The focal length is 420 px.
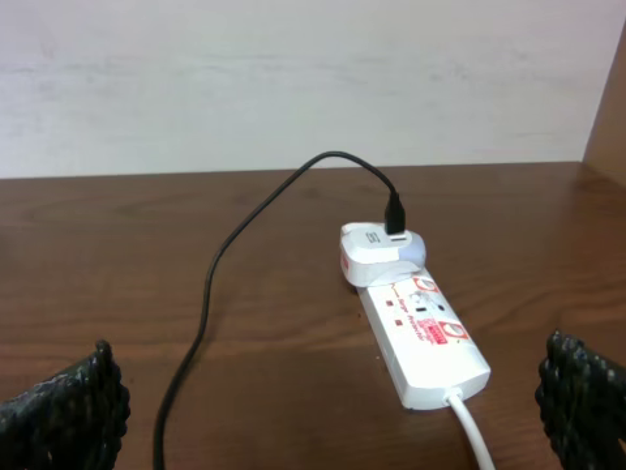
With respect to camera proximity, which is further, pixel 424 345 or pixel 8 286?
pixel 8 286

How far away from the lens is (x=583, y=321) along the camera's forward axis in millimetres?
357

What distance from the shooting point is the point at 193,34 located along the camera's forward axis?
51.2 cm

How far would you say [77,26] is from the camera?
489mm

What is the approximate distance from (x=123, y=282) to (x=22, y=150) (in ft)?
0.977

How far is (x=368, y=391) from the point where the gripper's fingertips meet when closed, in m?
0.212

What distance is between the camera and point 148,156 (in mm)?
576

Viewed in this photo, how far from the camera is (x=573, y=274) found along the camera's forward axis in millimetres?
414

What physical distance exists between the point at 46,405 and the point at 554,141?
29.43 inches

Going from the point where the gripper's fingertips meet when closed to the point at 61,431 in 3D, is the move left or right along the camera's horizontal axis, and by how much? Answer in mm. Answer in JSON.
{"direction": "left", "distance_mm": 47}

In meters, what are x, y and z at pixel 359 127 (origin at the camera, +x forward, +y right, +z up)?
(0.602, 0.067, 0.153)

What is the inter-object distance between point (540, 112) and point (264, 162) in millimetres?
425

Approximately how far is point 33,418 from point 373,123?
1.900 ft

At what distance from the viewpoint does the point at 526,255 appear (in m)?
0.442

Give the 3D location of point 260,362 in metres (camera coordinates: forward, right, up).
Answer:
(0.311, -0.038, -0.093)

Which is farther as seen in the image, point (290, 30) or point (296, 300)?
point (290, 30)

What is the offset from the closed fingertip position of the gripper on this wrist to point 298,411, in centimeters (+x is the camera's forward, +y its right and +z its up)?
(18.1, -1.1, -8.1)

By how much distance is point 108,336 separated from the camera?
12.99 inches

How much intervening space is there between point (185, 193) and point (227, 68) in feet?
0.550

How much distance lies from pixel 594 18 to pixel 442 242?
1.344 feet

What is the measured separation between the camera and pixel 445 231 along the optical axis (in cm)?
47.9

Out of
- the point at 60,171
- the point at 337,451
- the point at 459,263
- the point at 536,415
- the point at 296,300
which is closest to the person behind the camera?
the point at 536,415

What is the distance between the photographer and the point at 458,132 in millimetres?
629

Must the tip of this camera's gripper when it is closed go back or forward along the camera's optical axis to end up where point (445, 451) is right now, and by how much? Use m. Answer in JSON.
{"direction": "forward", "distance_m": 0.159}

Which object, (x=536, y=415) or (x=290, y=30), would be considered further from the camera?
(x=290, y=30)

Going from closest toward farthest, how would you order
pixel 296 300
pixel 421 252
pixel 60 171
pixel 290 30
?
pixel 421 252
pixel 296 300
pixel 290 30
pixel 60 171

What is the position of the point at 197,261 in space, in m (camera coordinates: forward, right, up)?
(0.419, -0.113, -0.026)
